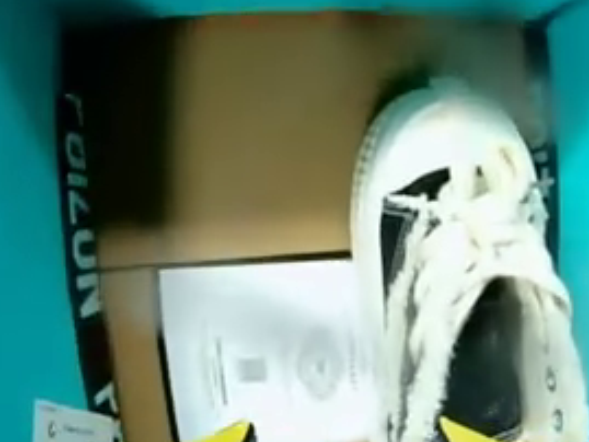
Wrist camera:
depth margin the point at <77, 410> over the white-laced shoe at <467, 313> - 30 mm.
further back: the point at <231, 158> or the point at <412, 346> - The point at <231, 158>.
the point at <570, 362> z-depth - 148 mm.
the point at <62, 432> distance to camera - 169 mm.
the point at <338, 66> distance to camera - 241 mm.
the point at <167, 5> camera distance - 220 mm.
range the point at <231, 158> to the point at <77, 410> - 147 mm.
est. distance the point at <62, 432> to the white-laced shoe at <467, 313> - 176 mm.
